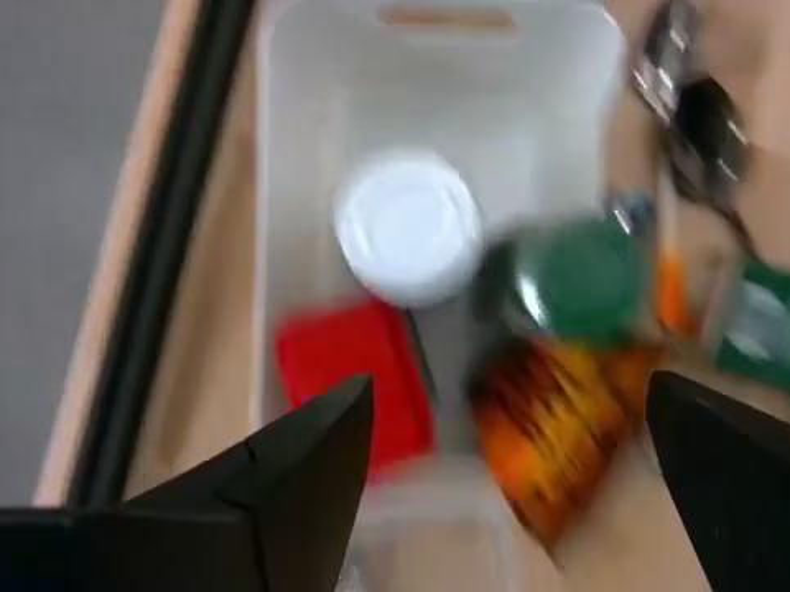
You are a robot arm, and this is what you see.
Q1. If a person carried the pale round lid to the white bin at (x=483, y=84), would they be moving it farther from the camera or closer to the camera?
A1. Farther

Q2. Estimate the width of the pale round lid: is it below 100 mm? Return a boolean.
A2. True

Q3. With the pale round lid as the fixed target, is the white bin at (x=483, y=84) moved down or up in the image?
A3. Down

